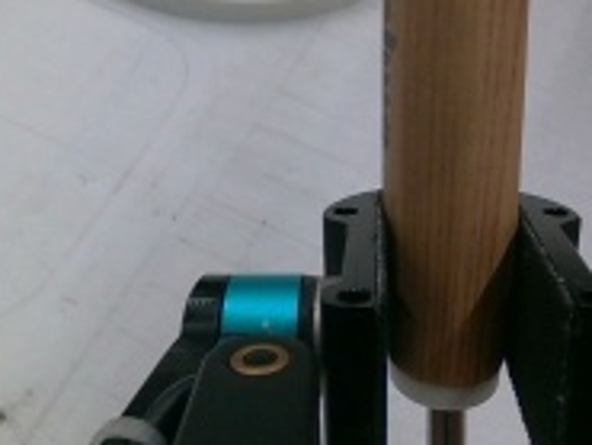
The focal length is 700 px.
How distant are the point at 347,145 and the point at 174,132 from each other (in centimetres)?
6.9

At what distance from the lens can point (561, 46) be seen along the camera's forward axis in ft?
1.033

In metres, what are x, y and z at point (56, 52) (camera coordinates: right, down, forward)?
(-0.098, -0.071, 0.301)

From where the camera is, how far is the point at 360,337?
7.4cm

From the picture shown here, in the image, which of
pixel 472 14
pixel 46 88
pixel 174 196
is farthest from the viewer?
pixel 46 88

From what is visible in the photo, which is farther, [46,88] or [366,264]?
[46,88]

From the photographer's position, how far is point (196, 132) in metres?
0.285

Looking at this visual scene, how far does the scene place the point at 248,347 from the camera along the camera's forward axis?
7.3 centimetres

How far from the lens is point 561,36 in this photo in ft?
1.042

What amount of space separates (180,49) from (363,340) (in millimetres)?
252

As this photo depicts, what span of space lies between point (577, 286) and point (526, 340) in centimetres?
1.4

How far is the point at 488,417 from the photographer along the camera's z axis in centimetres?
23.5

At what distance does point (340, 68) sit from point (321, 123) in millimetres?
31

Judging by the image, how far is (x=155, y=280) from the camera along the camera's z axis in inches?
10.05

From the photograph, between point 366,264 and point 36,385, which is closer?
point 366,264

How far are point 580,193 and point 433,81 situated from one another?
8.64 inches

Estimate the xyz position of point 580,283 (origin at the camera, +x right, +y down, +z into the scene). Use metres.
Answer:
(0.032, 0.007, 0.074)

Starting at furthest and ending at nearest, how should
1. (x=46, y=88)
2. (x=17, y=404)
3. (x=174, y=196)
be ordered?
1. (x=46, y=88)
2. (x=174, y=196)
3. (x=17, y=404)

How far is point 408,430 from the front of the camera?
0.233m

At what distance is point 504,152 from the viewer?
3.38 inches

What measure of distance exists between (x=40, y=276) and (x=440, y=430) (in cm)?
19.0

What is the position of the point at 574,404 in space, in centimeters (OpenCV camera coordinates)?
(3.0, 2.0, 7.2)

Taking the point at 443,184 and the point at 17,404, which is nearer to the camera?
the point at 443,184
